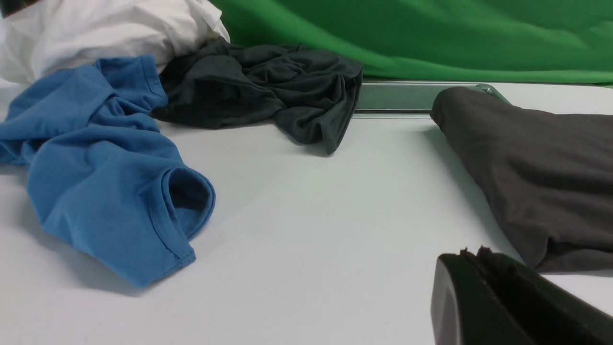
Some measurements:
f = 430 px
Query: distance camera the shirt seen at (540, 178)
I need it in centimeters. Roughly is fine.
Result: 38cm
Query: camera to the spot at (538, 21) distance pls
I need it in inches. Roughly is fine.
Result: 24in
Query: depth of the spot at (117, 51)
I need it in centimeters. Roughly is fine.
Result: 49cm
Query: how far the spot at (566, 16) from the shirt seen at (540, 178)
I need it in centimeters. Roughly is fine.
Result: 36cm
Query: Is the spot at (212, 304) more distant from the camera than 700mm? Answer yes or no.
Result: no
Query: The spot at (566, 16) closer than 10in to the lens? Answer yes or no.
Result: no
